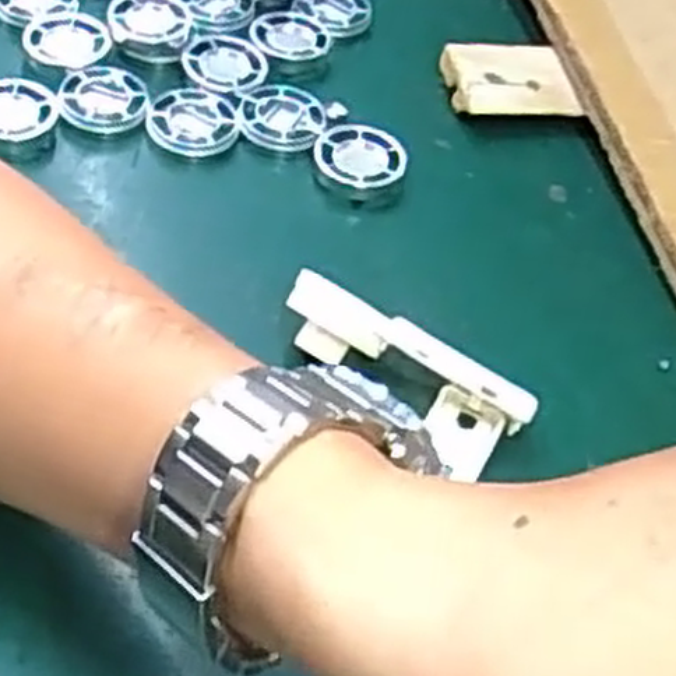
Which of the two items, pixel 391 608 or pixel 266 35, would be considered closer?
pixel 391 608

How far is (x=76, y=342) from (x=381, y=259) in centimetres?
23.3

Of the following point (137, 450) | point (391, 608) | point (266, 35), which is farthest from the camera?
point (266, 35)

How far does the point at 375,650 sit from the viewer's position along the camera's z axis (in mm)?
194

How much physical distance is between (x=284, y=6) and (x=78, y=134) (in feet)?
0.439

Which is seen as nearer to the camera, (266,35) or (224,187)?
(224,187)

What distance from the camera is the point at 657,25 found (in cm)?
55.6

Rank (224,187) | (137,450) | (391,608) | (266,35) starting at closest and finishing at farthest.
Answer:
1. (391,608)
2. (137,450)
3. (224,187)
4. (266,35)

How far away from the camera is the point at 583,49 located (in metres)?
0.513

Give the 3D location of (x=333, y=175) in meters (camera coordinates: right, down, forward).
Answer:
(-0.003, -0.069, 0.468)

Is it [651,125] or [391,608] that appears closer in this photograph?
[391,608]

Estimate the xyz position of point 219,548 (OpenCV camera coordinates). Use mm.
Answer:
(-23, 40, 215)

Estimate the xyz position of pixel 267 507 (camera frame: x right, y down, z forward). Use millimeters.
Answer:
(-13, 31, 211)

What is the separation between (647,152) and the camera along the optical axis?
492 mm

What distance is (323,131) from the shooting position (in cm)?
48.4

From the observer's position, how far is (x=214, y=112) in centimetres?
48.0

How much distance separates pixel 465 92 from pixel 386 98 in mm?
36

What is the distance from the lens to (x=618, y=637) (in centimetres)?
18.2

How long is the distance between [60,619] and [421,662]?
0.579 ft

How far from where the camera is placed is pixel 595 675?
18.0 cm

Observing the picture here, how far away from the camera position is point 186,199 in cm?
47.0

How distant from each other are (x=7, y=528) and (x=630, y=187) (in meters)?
0.296

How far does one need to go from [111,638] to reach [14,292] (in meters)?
0.123
